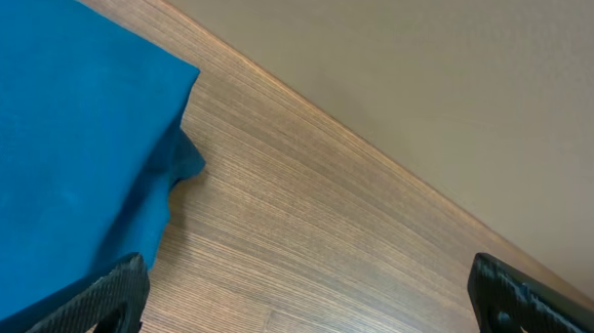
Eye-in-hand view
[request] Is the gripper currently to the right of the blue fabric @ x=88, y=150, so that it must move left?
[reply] yes
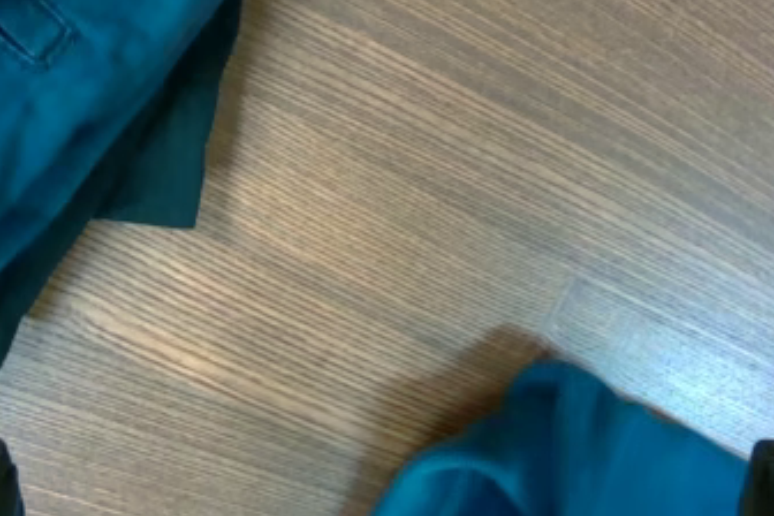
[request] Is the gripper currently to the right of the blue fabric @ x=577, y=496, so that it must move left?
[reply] no
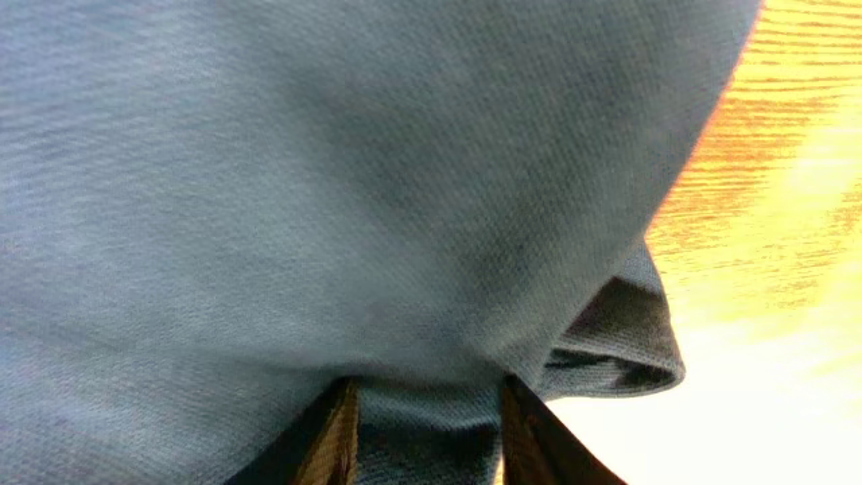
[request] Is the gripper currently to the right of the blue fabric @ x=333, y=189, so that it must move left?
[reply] yes
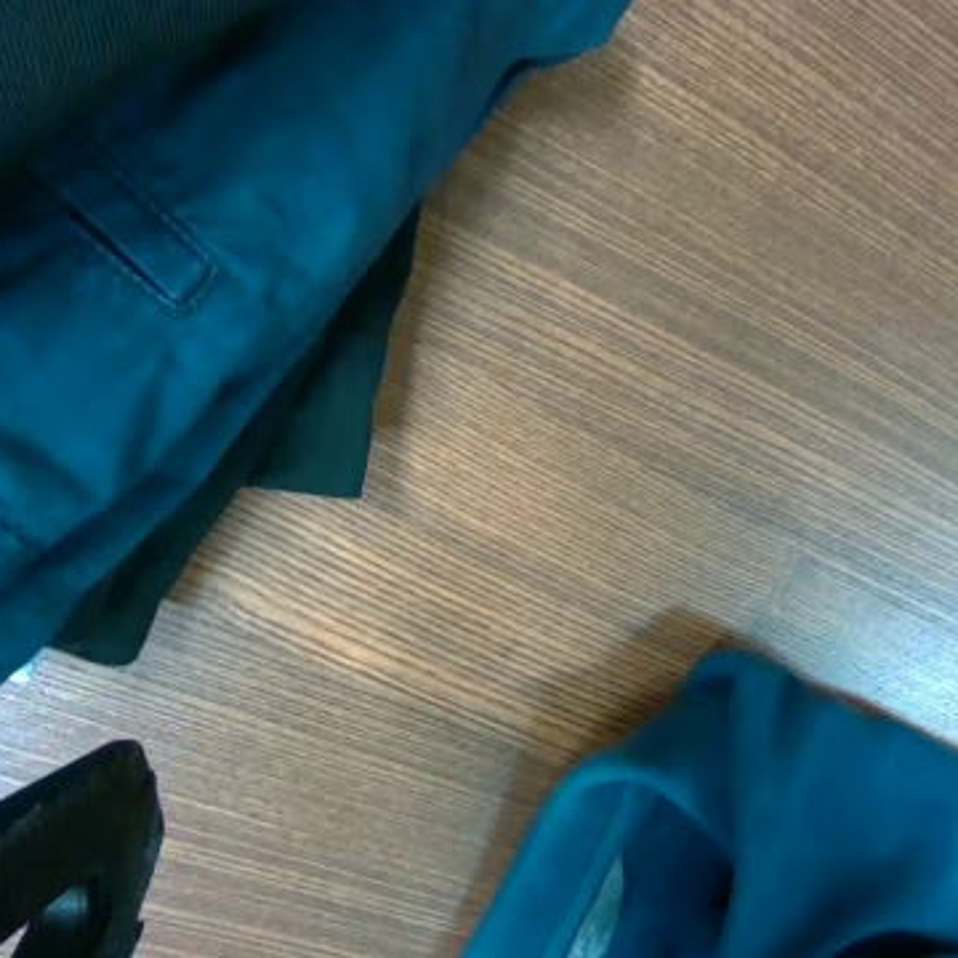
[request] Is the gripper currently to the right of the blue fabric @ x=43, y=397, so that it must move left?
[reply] yes
